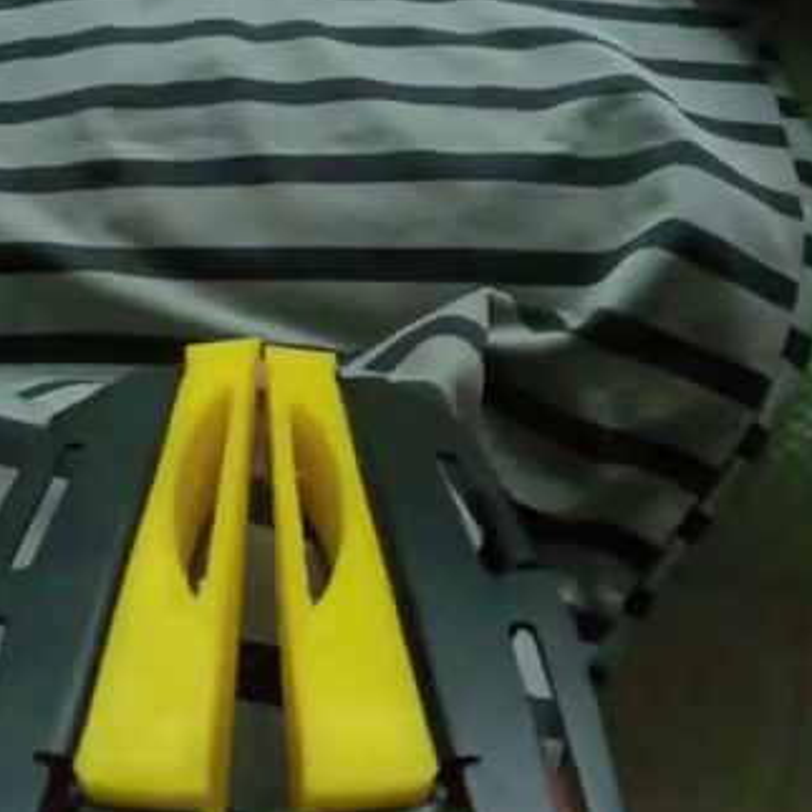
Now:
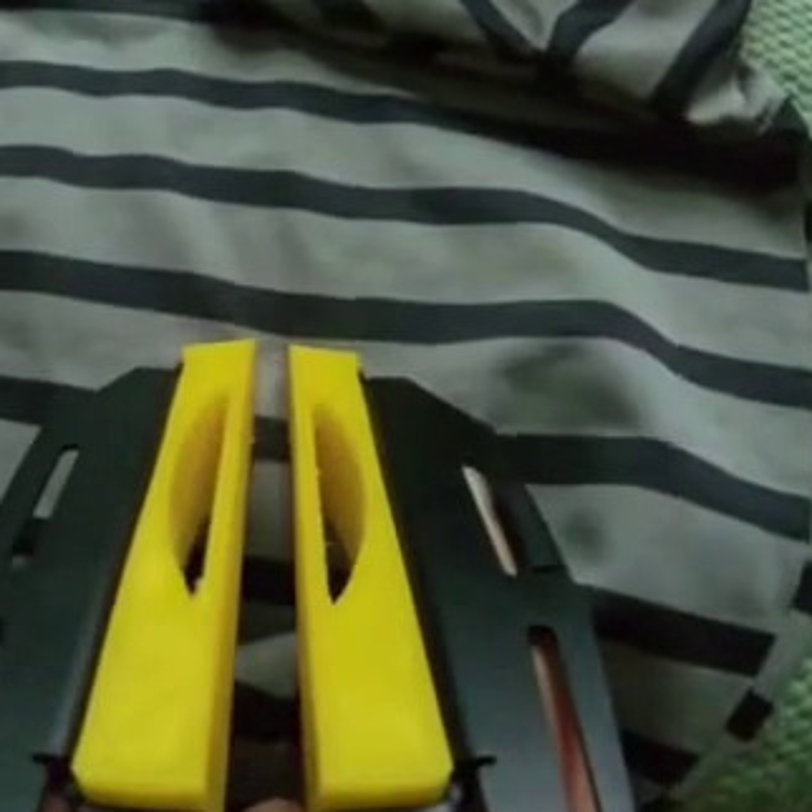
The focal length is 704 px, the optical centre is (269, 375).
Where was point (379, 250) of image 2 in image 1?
[482, 68]
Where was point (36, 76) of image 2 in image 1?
out of view
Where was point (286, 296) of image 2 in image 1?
[426, 95]
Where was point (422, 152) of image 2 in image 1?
[496, 16]
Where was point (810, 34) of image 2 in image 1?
out of view
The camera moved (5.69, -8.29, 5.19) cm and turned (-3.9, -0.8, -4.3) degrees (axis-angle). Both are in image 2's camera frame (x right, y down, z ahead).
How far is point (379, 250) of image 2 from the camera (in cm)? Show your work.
Same point in image 1: (482, 68)
Lens distortion: too large to triangulate
Depth ≈ 15.7 cm
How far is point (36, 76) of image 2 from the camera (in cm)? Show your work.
Same point in image 1: out of view, so can't triangulate
Depth ≈ 18.3 cm
